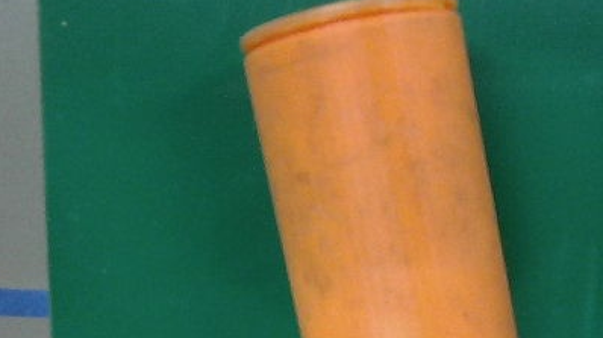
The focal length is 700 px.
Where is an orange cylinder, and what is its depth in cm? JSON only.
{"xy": [382, 209], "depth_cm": 13.3}
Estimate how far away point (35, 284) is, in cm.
24.9
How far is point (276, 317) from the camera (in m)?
0.177
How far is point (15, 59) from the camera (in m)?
0.239
